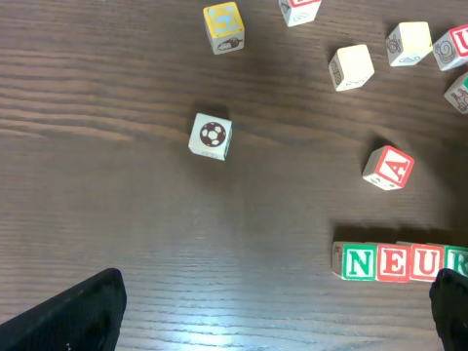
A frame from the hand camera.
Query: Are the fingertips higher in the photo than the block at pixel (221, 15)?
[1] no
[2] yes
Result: 1
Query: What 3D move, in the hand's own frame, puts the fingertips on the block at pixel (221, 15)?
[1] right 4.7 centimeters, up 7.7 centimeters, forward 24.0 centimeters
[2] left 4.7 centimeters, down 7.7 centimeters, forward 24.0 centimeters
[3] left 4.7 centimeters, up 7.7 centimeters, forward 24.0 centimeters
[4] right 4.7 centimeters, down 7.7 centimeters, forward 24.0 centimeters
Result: 3
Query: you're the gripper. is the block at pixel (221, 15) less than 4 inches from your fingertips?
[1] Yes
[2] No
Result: 2
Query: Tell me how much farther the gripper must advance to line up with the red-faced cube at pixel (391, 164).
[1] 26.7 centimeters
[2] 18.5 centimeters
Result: 2
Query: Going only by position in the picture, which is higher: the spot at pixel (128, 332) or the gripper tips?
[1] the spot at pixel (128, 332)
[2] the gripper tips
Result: 2
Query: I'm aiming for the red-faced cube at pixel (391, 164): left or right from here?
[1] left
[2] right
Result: 2
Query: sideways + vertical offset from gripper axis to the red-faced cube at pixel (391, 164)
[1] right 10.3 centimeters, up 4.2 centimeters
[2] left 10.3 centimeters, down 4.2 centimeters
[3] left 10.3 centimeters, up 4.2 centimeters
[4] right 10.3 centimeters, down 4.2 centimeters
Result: 4
